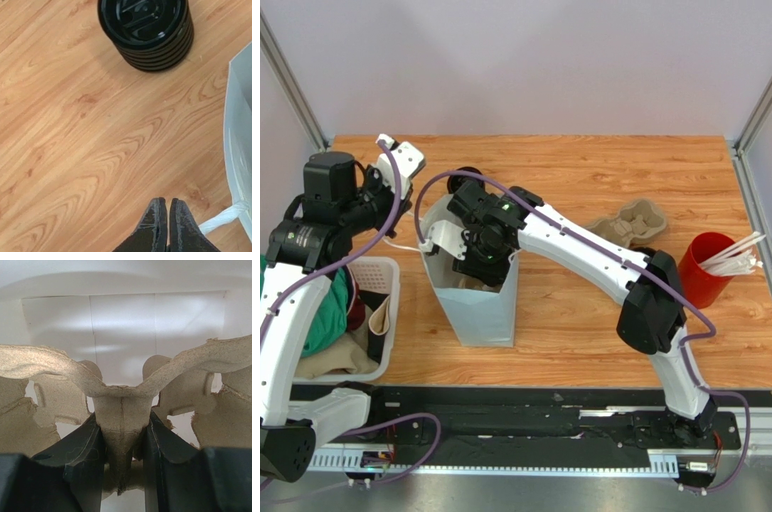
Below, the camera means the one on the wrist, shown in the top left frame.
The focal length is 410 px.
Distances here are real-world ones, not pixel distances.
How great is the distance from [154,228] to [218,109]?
0.358 meters

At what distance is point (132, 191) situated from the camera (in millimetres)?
462

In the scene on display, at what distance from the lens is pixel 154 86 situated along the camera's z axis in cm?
48.3

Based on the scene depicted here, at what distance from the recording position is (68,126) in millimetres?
509

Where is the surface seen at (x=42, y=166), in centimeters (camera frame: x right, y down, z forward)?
(-10.0, 5.1, 50.8)

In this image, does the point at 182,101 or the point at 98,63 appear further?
the point at 98,63

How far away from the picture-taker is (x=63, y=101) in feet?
1.707

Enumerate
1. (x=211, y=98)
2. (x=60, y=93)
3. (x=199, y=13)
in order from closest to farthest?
(x=211, y=98)
(x=199, y=13)
(x=60, y=93)

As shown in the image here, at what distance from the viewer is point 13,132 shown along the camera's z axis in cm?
53.4

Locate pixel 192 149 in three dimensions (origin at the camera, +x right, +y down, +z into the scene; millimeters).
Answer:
(75, 26, 449)

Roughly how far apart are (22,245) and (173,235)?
0.427m

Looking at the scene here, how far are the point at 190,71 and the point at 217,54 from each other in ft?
0.122

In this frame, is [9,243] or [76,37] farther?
[76,37]

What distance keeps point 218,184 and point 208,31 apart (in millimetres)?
179

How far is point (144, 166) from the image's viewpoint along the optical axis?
0.464 metres

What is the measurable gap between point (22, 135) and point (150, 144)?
16.9 cm

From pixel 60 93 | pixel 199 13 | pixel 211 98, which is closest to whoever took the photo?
pixel 211 98

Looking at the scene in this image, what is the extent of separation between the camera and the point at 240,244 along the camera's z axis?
406 millimetres

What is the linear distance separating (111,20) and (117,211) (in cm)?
20.7

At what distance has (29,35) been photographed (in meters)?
0.561

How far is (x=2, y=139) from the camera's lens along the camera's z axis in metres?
0.537

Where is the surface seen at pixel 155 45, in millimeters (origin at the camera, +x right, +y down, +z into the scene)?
(30, -78, 404)

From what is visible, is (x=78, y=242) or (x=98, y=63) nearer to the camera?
(x=78, y=242)
